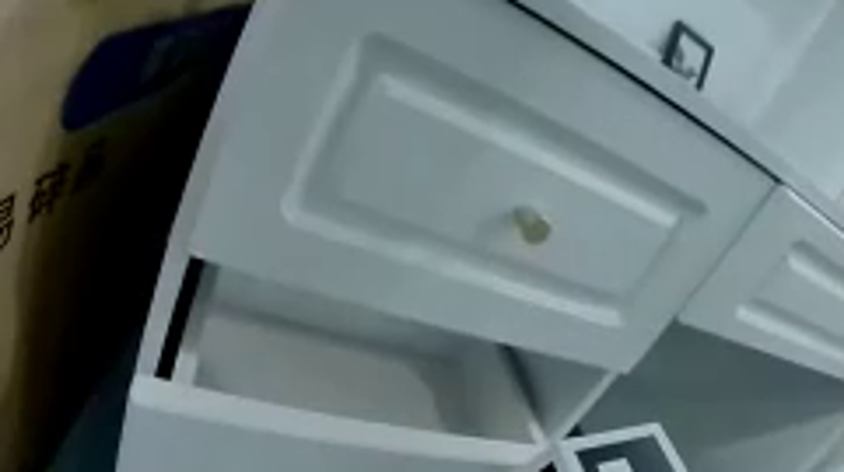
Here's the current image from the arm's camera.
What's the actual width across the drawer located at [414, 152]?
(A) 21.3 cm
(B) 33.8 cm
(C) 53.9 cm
(A)
